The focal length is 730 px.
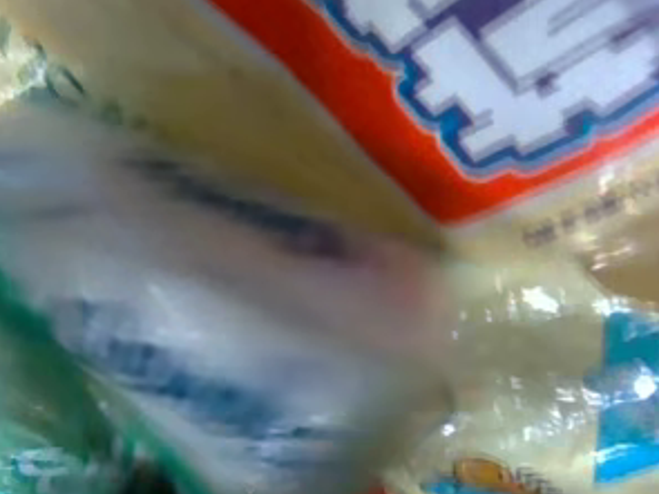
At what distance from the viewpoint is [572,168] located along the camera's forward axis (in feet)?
0.234

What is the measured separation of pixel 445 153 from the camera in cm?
7.3

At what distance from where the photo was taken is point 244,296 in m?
0.071

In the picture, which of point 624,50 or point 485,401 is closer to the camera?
point 624,50

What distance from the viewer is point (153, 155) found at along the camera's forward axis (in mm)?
73

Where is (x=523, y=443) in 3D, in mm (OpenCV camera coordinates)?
(23, 23, 90)

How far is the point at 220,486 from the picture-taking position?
74mm

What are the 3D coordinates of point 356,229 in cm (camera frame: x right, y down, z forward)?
(0.3, -0.2, 7.7)

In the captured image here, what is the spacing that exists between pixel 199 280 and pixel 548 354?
40mm

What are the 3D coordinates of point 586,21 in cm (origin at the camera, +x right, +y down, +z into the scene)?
(2.1, -1.9, 6.3)

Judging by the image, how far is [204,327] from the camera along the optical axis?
2.74 inches

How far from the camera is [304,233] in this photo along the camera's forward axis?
0.247 ft

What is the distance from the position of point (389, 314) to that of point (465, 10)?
0.030m

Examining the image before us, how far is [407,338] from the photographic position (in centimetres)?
7.8

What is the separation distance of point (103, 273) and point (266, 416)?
2.2 centimetres

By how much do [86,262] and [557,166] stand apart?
1.82 inches

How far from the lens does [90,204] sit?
0.229ft

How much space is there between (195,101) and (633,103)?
4.0cm

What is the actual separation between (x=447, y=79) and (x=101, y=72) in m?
0.033
